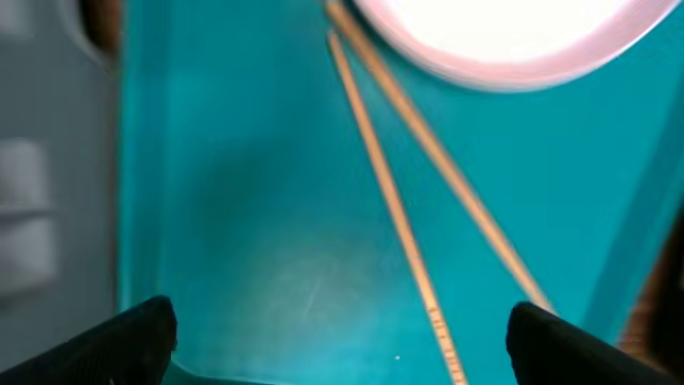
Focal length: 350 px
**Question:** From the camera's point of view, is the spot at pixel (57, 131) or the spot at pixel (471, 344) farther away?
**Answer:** the spot at pixel (471, 344)

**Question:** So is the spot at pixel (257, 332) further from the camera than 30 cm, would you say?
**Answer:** no

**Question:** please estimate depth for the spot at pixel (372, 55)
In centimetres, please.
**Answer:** 19.1 cm

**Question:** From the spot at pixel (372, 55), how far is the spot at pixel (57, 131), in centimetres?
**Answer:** 17.2 cm

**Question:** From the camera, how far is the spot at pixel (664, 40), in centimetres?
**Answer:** 20.0 cm

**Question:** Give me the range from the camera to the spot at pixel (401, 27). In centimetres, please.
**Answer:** 18.1 cm

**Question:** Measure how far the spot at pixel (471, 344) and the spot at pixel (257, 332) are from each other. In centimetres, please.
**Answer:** 14.8 cm

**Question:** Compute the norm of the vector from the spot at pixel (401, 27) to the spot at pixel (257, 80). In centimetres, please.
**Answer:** 8.2 cm

